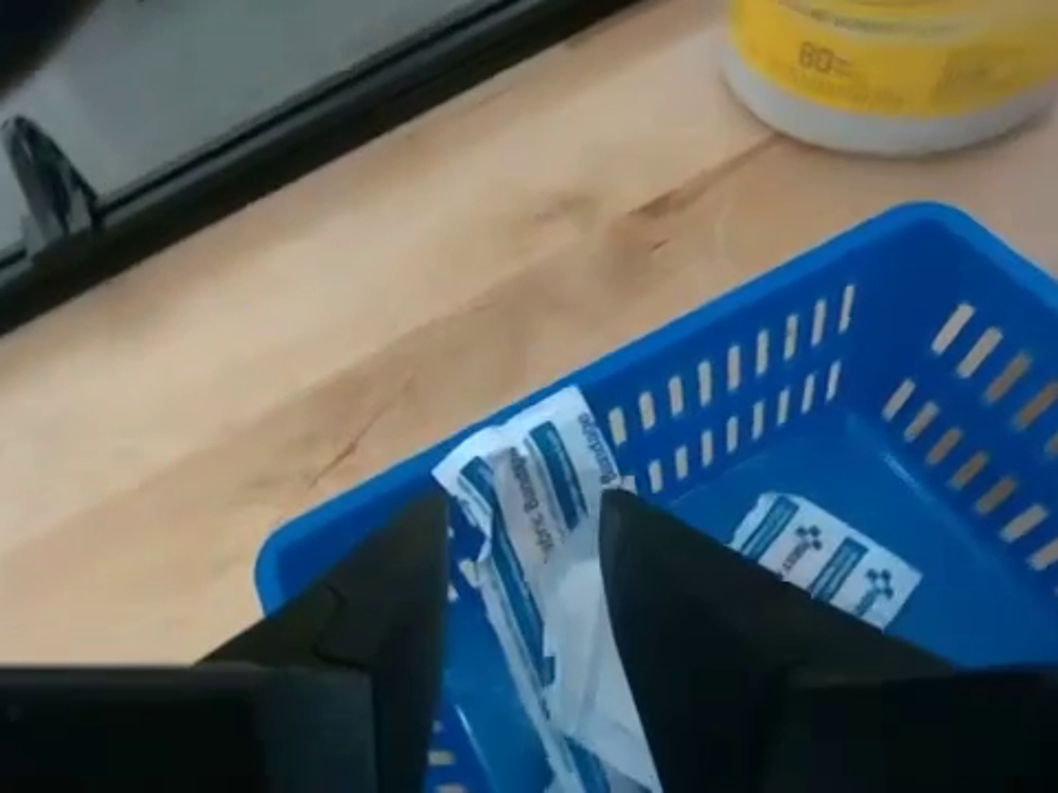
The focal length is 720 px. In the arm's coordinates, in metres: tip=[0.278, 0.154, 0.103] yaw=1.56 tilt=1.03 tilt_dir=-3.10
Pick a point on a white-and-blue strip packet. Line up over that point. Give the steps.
White-and-blue strip packet: at (530, 496)
Spot straight below the gripper: (534, 625)
Offset right in the picture ≈ 0.001 m
Offset up in the picture ≈ 0.019 m
Picture right, in the arm's axes = (cos(yaw), sin(yaw)) = (cos(1.56), sin(1.56)) = (0.011, 1.000)
Picture up, in the arm's axes = (-sin(yaw), cos(yaw)) = (-1.000, 0.011)
Move = offset right × picture right + offset up × picture up = 0.001 × (0.011, 1.000) + 0.019 × (-1.000, 0.011) = (-0.019, 0.001) m
Goal = tip + move = (0.278, 0.154) + (-0.019, 0.001) = (0.259, 0.155) m
Distance to move = √((-0.019)² + 0.001²) = 0.019 m
Lined up to begin with (within 0.02 m)? 0.019 < 0.02, so yes
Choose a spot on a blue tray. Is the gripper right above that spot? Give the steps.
Blue tray: at (900, 397)
Spot straight below the gripper: (534, 625)
Offset right in the picture ≈ 0.088 m
Offset up in the picture ≈ 0.052 m
Picture right, in the arm's axes = (cos(yaw), sin(yaw)) = (cos(1.56), sin(1.56)) = (0.011, 1.000)
Picture up, in the arm's axes = (-sin(yaw), cos(yaw)) = (-1.000, 0.011)
Move = offset right × picture right + offset up × picture up = 0.088 × (0.011, 1.000) + 0.052 × (-1.000, 0.011) = (-0.051, 0.089) m
Goal = tip + move = (0.278, 0.154) + (-0.051, 0.089) = (0.227, 0.243) m
Distance to move = √((-0.051)² + 0.089²) = 0.103 m
Lined up (within 0.02 m)? 0.103 ≥ 0.02, so no
